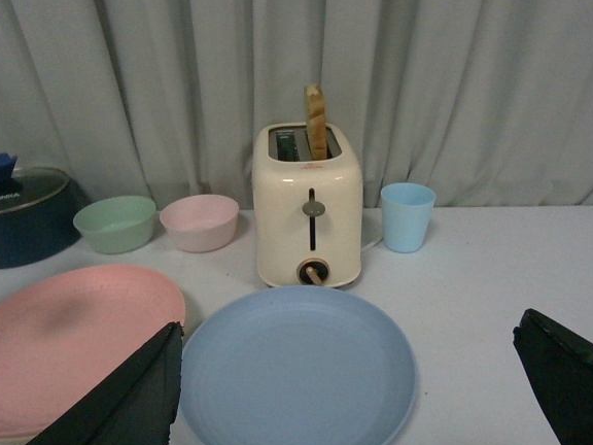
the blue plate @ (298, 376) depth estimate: 40.0 centimetres.
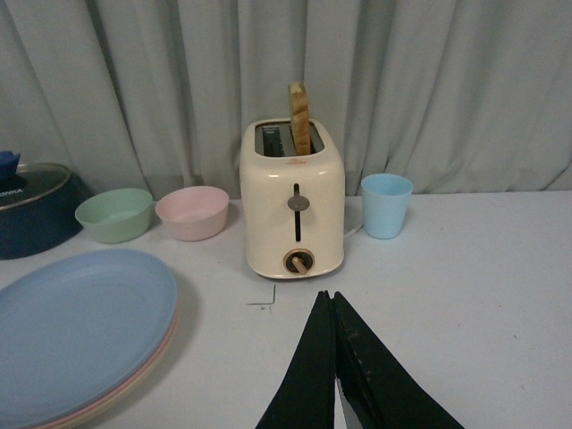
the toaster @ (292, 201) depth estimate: 39.0 centimetres.
